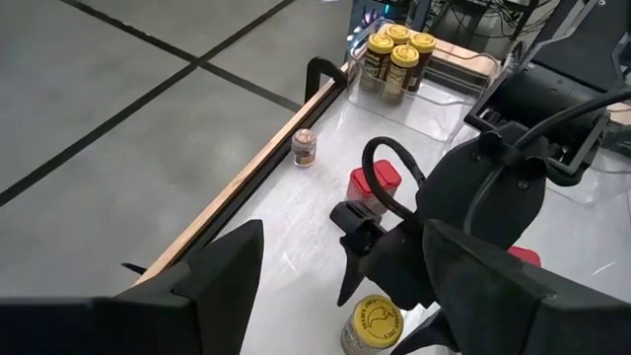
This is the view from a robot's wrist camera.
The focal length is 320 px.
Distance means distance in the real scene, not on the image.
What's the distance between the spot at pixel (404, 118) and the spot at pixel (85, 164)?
1.64 m
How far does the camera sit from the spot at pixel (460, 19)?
2.35 m
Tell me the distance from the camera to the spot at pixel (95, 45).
2.16 m
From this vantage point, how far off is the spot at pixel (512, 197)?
0.18 m
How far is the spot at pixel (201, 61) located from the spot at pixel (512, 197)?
2.29 m
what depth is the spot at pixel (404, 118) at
0.64 m
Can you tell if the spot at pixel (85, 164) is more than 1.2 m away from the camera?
yes
